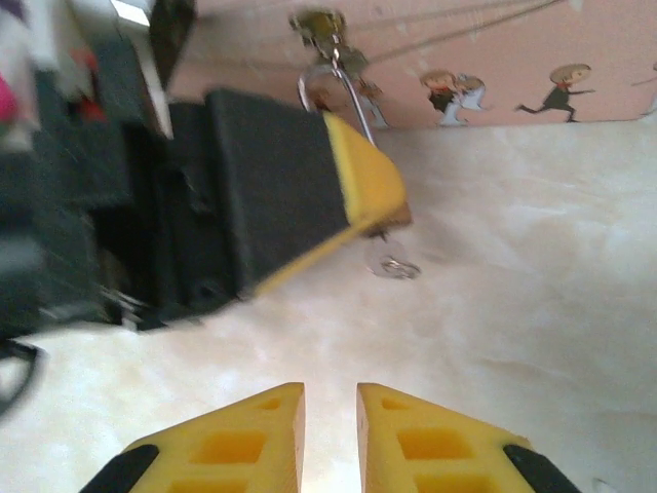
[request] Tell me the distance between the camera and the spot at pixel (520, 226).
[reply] about 16.8 cm
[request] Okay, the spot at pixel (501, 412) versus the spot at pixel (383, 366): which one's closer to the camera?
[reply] the spot at pixel (501, 412)
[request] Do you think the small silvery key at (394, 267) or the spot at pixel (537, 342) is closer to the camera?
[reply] the spot at pixel (537, 342)
